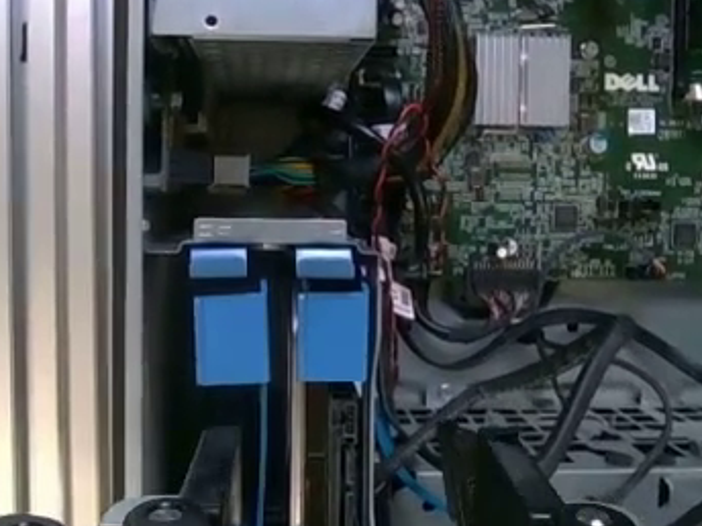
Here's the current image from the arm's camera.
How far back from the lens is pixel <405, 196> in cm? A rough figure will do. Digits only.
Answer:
33
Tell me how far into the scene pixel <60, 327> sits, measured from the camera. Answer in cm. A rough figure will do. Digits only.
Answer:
38
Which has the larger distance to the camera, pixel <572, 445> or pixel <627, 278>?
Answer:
pixel <627, 278>
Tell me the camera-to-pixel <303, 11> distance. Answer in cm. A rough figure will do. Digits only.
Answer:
22
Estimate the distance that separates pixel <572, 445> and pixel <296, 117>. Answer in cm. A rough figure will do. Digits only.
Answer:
18
